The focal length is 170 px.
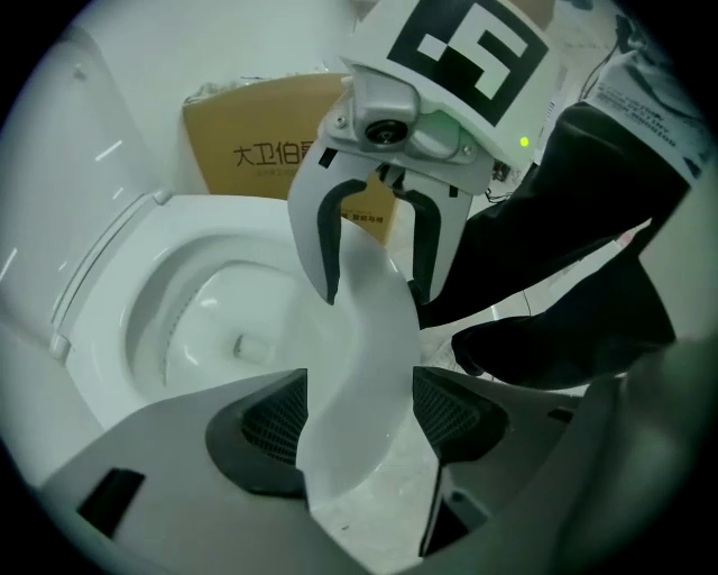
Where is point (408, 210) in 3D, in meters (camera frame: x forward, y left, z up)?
(1.068, -0.332, 0.508)

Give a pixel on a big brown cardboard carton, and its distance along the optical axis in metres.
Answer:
(270, 158), 0.445 metres

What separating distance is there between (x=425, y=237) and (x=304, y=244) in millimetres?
93

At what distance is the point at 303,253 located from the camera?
0.125 meters

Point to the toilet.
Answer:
[203,304]

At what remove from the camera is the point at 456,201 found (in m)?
0.107

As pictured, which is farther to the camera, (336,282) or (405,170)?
(336,282)

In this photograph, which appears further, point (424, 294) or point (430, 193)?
point (424, 294)

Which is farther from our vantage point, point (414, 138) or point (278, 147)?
point (278, 147)

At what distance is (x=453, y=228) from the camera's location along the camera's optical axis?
0.368 feet

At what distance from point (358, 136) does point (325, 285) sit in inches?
4.16

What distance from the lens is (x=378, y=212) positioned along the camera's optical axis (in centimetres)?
61.2

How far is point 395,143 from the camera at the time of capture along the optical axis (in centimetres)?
8.4

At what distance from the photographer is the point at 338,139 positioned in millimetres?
89

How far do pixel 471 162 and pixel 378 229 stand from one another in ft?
1.981

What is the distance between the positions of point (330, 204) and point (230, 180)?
0.720m

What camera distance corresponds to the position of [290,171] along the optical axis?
1.585 ft

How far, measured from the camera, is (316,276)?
13.1 centimetres

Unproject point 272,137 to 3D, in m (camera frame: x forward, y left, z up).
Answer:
(0.389, 0.269, 0.457)
